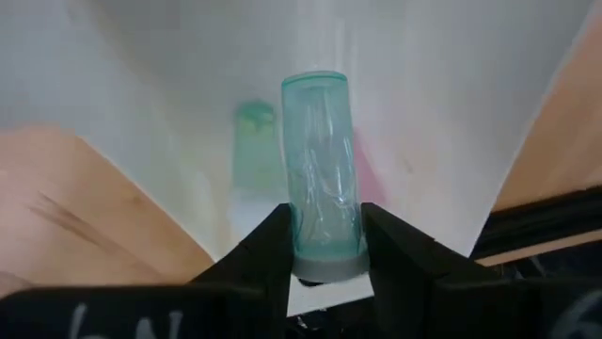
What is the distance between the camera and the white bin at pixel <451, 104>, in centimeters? about 18.7 centimeters
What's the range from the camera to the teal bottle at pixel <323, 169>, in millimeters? about 101 millimeters
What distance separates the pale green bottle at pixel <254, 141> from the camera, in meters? about 0.181 meters
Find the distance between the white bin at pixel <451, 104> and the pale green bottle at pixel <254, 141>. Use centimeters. about 12.3 centimeters
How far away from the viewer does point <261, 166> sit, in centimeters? about 19.7 centimeters
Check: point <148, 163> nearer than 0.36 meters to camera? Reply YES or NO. YES
